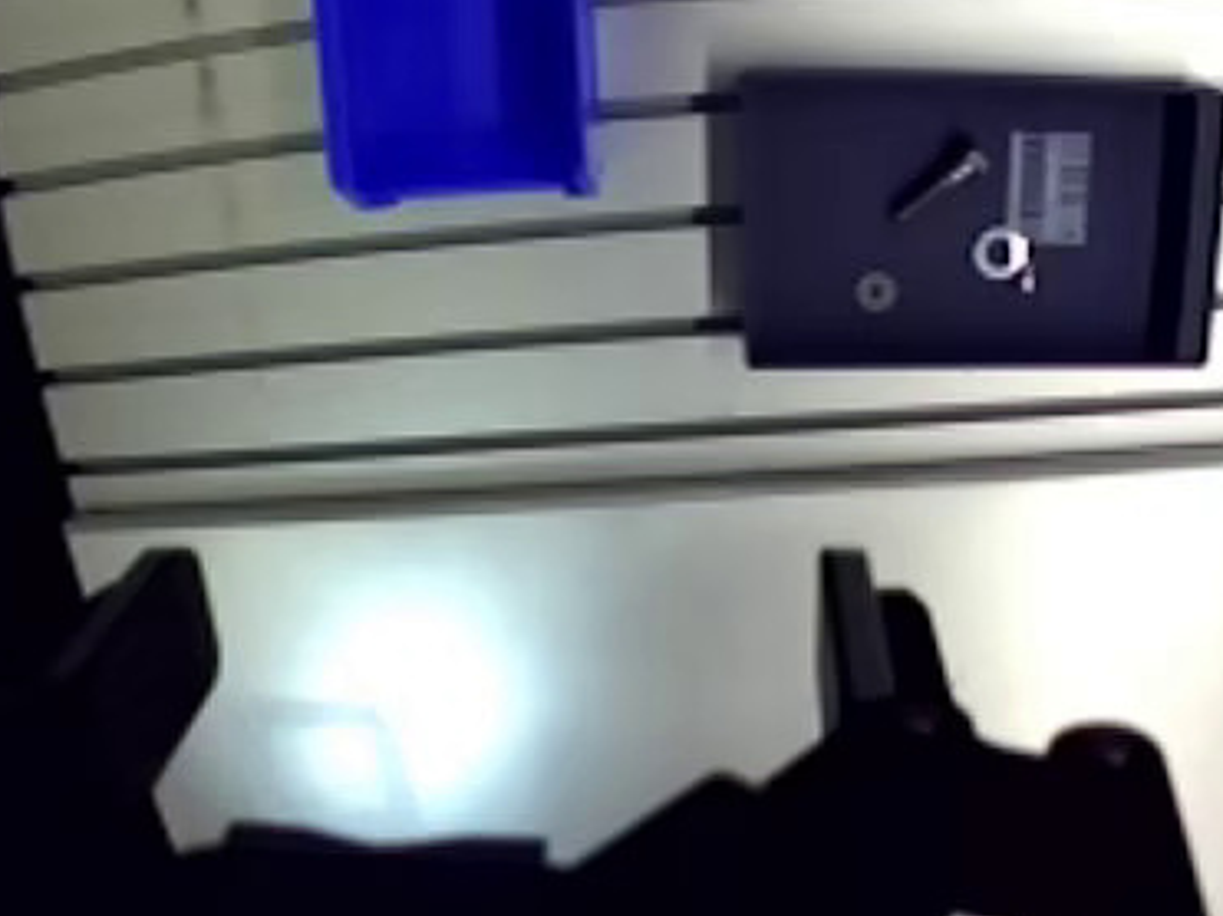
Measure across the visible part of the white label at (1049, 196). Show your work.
True size ≈ 5.0 cm
Opposite edges: (1049, 133), (1049, 245)
Size in pixels = 245 - 133 = 112 px
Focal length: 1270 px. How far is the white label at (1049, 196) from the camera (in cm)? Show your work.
Distance = focal length * true size / size in pixels = 1270 * 5.0 / 112 = 56.7 cm
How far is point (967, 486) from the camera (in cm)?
58.5
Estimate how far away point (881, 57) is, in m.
0.519
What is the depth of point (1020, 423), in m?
0.588
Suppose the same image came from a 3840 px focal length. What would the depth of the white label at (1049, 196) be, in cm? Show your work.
Distance = focal length * true size / size in pixels = 3840 * 5.0 / 112 = 171.4 cm
